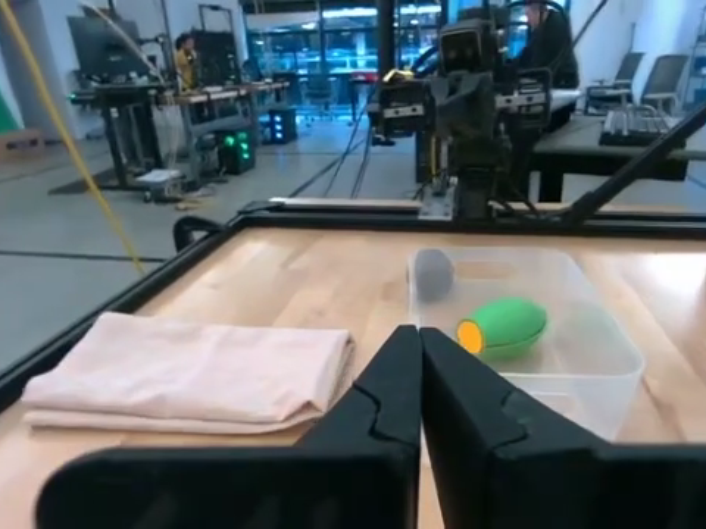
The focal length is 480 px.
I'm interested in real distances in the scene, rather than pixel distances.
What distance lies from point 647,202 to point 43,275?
2870 millimetres

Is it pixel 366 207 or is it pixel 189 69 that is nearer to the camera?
pixel 366 207

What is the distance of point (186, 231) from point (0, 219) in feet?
12.539

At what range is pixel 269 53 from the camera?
483.1 centimetres

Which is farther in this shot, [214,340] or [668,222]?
[668,222]

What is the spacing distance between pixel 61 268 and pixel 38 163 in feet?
10.935

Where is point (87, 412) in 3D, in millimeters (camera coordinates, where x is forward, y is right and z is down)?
(353, -192, 107)

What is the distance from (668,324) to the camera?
435 mm

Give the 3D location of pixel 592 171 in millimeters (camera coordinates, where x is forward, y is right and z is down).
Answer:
(928, 480, -187)

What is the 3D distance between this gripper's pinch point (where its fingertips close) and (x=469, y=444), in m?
0.042

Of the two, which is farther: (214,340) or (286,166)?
(286,166)

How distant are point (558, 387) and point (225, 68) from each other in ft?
15.670

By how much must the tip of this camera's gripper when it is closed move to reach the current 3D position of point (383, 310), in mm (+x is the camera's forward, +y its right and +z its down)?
(384, 16, 28)

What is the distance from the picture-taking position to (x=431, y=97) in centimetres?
50.1

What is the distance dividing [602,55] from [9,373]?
516.7 centimetres

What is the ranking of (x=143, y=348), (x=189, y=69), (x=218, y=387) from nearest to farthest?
(x=218, y=387), (x=143, y=348), (x=189, y=69)

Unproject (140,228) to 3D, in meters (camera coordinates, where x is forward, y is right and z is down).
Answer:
(3.272, -1.420, -0.241)

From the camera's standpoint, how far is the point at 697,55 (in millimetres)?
3795

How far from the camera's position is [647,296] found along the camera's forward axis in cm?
49.0

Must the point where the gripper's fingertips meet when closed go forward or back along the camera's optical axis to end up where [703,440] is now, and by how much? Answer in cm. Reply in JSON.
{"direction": "forward", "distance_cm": 19.1}

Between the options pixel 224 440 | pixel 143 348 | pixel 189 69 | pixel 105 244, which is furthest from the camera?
pixel 189 69

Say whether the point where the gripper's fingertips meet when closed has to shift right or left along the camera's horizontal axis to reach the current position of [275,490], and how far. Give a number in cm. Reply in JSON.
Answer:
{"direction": "left", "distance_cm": 2.2}

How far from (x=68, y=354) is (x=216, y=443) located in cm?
16.2

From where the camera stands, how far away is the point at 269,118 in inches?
197.28

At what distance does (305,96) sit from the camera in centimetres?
494.6

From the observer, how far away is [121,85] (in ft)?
12.492

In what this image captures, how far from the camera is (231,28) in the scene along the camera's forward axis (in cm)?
465.7
